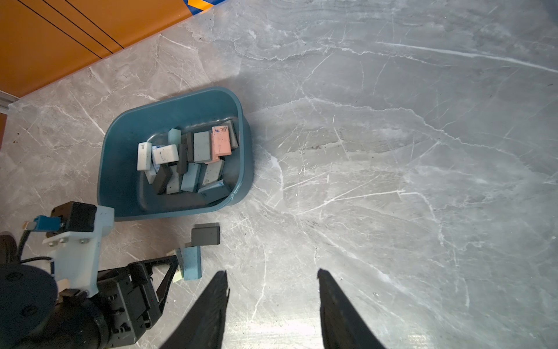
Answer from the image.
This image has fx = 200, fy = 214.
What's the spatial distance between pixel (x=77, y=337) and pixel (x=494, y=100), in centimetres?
The straight-line distance between pixel (x=77, y=337) and pixel (x=494, y=100) is 50.1 cm.

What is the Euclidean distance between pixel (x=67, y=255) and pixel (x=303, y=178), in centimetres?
In the real scene, pixel (x=67, y=255) and pixel (x=303, y=178) are separated by 27.5 cm, point to point.

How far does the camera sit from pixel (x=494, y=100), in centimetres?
Measured from the camera, pixel (x=494, y=100) is 24.1 cm away.

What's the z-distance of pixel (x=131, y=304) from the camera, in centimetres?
Pixel (x=131, y=304) appears at a camera distance of 20.3 cm.

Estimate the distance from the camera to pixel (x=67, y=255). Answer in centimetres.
The depth of pixel (x=67, y=255) is 19.7 cm.

